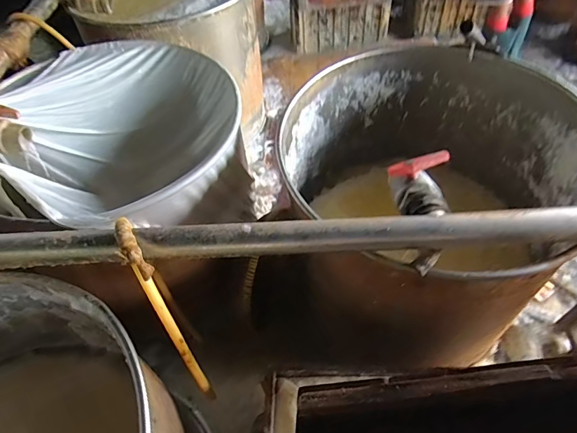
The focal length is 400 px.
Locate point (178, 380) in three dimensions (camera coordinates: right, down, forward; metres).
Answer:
(-0.362, 0.543, 1.322)

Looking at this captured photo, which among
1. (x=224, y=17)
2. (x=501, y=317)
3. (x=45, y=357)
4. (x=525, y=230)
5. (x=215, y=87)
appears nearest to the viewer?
(x=525, y=230)

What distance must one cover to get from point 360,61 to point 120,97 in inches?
30.67

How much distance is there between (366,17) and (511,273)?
2235 mm

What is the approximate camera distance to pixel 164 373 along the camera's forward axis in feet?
4.273

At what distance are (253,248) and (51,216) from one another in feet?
1.668

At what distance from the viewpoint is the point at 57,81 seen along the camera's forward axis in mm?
1256

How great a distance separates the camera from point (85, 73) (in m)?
1.303

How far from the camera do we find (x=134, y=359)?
69.6 centimetres

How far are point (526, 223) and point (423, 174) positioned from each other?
0.225 meters

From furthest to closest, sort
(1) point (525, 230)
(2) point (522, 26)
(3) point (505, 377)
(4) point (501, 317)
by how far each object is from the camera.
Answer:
(2) point (522, 26)
(4) point (501, 317)
(1) point (525, 230)
(3) point (505, 377)

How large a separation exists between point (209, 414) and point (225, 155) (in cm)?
85.1

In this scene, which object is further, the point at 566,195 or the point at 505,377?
the point at 566,195

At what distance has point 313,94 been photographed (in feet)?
3.949

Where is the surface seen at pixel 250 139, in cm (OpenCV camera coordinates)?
(-20.3, -40.9, 213.2)

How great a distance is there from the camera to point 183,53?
1363mm

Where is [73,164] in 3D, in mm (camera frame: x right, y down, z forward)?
(-684, -166, 1270)

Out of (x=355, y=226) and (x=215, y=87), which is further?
(x=215, y=87)

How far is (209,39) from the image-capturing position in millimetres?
1619

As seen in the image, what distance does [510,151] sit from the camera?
1295 millimetres

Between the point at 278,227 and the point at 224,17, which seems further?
the point at 224,17

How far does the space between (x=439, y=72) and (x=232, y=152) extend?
2.392 feet

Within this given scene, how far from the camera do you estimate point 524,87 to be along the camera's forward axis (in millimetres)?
1151
